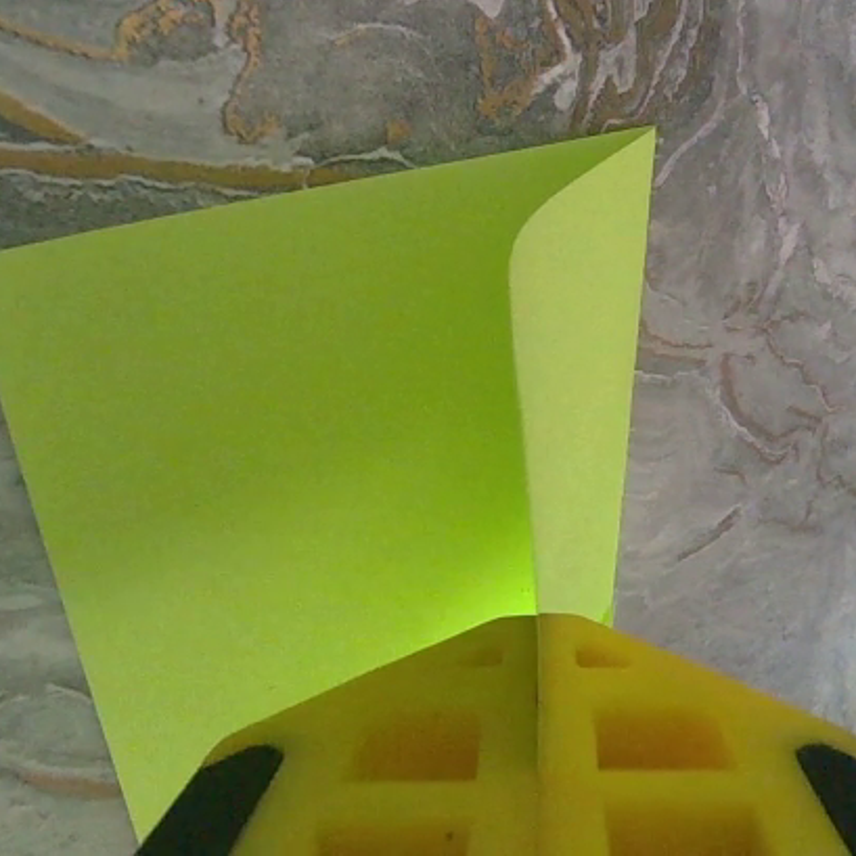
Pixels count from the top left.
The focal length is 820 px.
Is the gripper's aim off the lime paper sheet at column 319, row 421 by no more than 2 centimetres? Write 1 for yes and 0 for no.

0

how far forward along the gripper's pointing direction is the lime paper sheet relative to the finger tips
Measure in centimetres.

1.9 centimetres

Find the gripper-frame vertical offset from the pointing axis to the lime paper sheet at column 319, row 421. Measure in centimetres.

up: 2.0 centimetres

